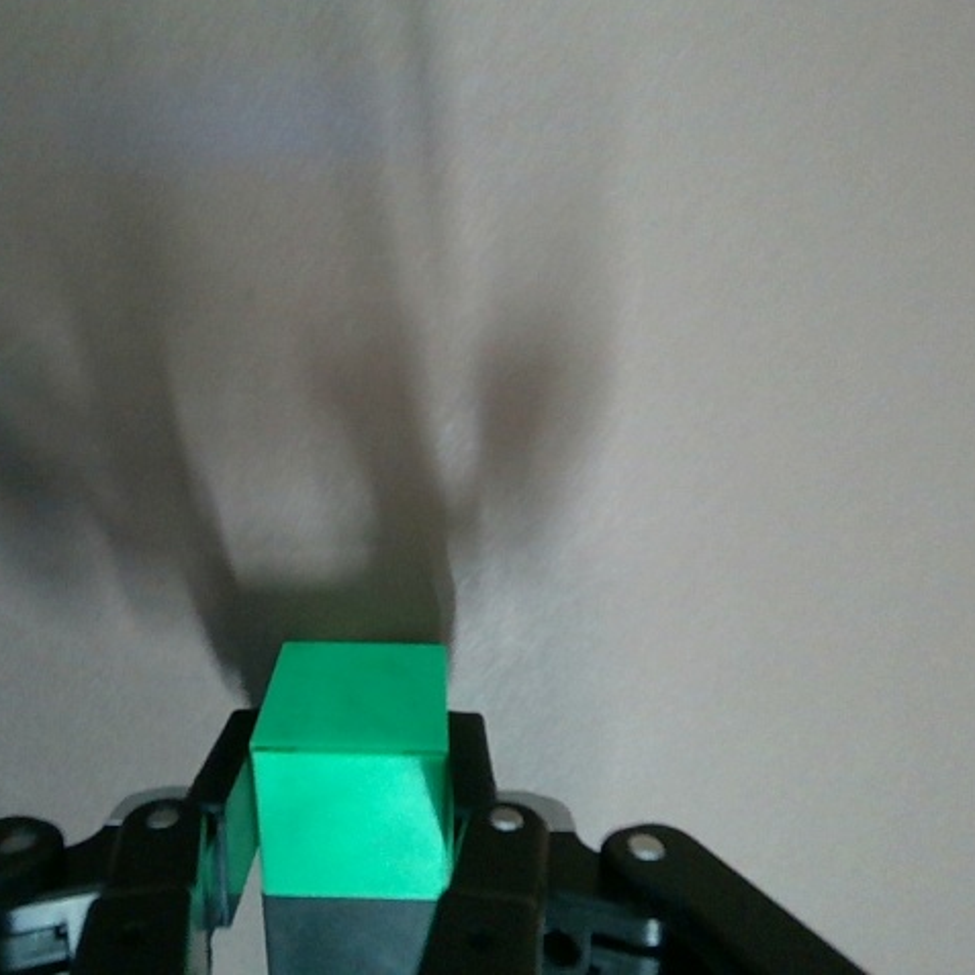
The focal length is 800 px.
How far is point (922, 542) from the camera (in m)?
0.159
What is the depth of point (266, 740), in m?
0.132
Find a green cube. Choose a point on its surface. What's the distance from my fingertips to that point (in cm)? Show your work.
Where the fingertips would meet: pixel (352, 792), depth ~ 16.4 cm
Green cube: pixel (348, 740), depth ~ 13.2 cm
Ahead = object depth - fingertip depth = 13.2 - 16.4 = -3.2 cm
Right of the fingertips ~ 0.1 cm
Down from the fingertips ~ -2.1 cm
Distance = sqrt(ahead**2 + right**2 + down**2) = sqrt((-3.2)**2 + 0.1**2 + (-2.1)**2) = 3.8 cm
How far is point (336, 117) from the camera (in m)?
0.123
